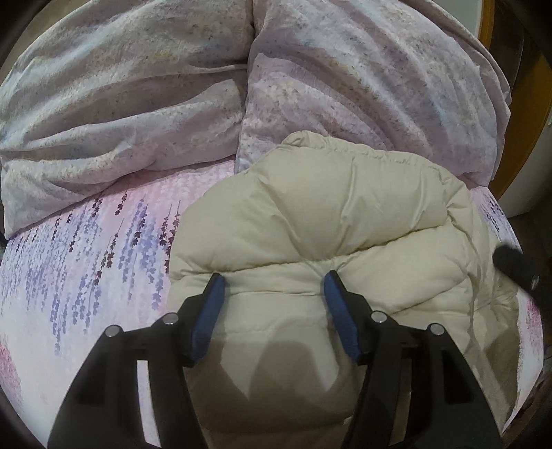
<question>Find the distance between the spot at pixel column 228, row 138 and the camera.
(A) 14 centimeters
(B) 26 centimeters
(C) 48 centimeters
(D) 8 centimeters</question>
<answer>(B)</answer>
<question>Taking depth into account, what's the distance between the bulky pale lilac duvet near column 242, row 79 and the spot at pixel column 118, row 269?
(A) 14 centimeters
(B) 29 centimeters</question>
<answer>(B)</answer>
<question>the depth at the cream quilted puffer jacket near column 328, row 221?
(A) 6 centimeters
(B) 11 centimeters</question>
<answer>(B)</answer>
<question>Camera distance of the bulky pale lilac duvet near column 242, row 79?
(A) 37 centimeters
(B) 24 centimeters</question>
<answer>(B)</answer>
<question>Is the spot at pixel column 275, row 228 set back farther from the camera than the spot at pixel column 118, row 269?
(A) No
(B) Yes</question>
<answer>(A)</answer>
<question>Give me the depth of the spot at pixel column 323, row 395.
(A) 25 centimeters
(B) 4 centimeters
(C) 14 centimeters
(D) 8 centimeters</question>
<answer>(D)</answer>
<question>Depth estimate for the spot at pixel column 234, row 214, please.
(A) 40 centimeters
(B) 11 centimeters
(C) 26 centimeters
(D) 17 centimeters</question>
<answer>(B)</answer>
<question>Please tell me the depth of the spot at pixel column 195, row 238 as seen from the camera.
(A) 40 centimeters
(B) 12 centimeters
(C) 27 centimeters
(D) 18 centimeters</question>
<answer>(B)</answer>
